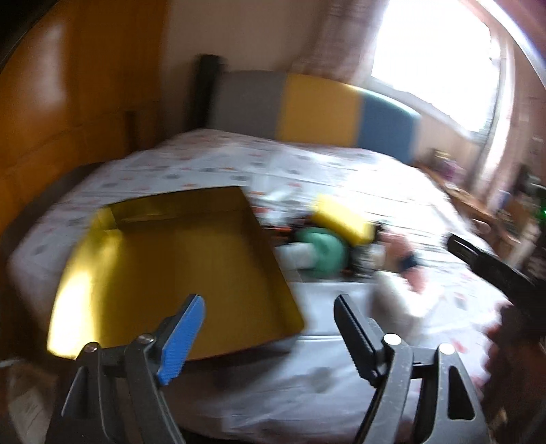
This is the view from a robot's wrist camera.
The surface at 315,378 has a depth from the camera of 18cm.
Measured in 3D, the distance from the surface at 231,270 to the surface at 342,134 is 95cm.
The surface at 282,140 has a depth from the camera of 97cm.
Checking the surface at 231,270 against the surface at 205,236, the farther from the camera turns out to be the surface at 205,236.
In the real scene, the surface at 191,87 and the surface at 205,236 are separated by 110cm, point to point.
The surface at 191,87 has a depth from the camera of 92cm.
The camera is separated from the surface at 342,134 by 92cm.
